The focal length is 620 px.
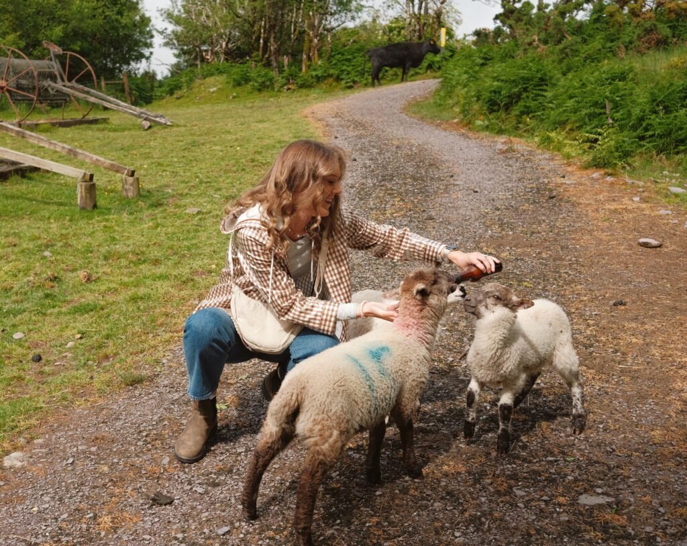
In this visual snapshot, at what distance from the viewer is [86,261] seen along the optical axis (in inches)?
308

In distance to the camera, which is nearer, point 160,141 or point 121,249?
point 121,249

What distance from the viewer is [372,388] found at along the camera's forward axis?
9.82 feet

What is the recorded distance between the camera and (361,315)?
11.2 ft

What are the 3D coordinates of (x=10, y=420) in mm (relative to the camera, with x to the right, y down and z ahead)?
(-2349, 1043, 4383)

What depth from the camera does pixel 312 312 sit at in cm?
344

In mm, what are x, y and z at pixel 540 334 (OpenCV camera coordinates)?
(1265, 394, 3992)

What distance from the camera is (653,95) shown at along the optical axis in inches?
452

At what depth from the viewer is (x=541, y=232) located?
8398mm

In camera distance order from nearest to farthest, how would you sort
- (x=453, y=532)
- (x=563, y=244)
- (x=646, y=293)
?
(x=453, y=532)
(x=646, y=293)
(x=563, y=244)

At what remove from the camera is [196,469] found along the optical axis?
373 cm

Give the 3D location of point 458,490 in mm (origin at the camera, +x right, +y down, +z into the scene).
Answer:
(628, 1189, 3393)

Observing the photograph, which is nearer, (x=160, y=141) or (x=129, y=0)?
(x=160, y=141)

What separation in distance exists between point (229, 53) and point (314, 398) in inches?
1313

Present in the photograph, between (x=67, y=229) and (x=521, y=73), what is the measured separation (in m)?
10.9

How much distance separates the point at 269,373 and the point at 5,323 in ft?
10.6

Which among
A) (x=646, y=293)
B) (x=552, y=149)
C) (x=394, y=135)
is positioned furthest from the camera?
(x=394, y=135)

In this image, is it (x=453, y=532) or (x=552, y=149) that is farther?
(x=552, y=149)

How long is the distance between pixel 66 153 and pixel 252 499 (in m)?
9.82

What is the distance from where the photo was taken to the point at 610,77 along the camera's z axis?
42.3 feet

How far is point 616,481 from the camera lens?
342 cm

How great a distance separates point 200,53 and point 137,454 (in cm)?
3427

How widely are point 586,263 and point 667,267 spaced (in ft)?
2.85
